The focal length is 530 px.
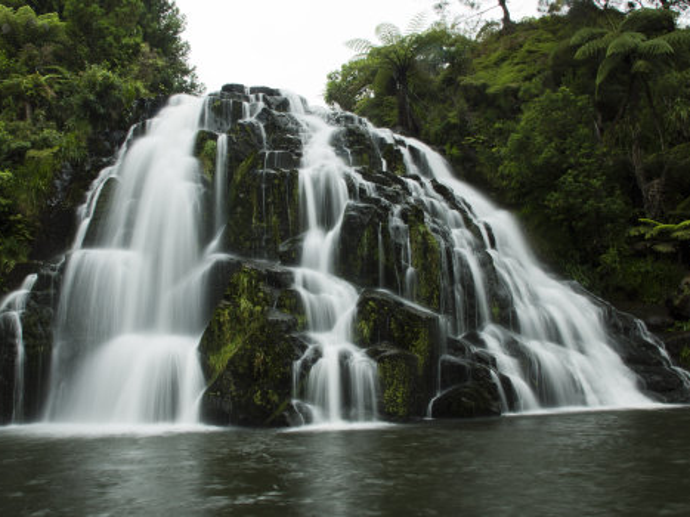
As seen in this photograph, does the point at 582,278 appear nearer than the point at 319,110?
Yes

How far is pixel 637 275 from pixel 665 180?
10.2 feet

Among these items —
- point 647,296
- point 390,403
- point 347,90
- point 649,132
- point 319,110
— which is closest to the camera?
point 390,403

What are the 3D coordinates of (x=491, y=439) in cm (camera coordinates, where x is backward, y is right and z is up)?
(-616, 171, -211)

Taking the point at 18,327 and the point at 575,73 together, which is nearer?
the point at 18,327

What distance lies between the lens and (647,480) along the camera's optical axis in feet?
13.6

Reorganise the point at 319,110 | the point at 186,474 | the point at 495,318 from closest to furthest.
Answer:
the point at 186,474, the point at 495,318, the point at 319,110

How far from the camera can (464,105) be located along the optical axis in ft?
70.8

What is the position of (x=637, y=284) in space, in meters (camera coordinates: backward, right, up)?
(-14.06, 7.87, -0.69)

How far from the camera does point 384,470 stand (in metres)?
4.73

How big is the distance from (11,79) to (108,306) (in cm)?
1352

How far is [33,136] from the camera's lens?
53.0 ft

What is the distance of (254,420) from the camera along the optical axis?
787cm

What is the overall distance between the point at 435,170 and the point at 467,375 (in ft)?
37.0

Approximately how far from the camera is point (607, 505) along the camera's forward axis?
3.54 meters

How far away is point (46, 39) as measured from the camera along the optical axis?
2171cm

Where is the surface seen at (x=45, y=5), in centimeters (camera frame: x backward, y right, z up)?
(-2515, -1389, 1175)

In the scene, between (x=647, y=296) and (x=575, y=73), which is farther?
(x=575, y=73)

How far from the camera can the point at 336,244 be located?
1157 cm

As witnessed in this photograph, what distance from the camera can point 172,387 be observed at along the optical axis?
28.7 ft

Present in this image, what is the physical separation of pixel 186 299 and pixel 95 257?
2299 millimetres

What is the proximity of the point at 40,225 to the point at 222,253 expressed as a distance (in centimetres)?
566

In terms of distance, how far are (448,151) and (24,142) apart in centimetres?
1391
